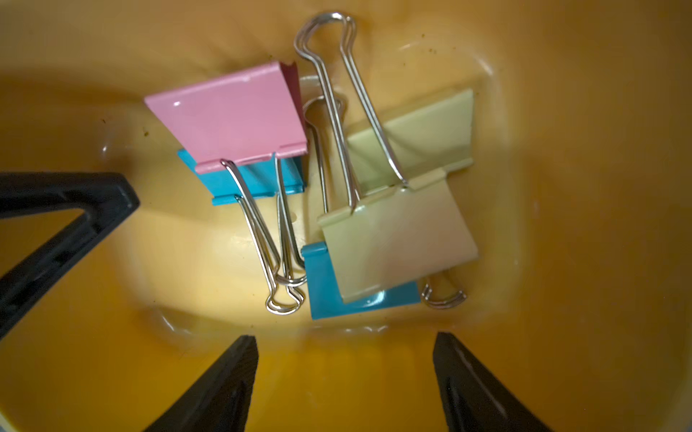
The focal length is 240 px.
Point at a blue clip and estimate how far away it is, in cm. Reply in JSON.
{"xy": [258, 173], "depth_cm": 11.5}
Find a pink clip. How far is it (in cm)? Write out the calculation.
Position in the image: (234, 117)
Endpoints: (170, 130), (300, 106)
Size in pixels = √((300 − 170)² + (130 − 106)²) = 132 px
Actual size ≈ 5.3 cm
Distance = focal length × actual size ÷ size in pixels = 240 × 5.3 ÷ 132 = 9.6 cm
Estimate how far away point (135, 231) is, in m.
0.15
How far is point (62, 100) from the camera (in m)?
0.11
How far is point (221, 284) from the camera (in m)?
0.15
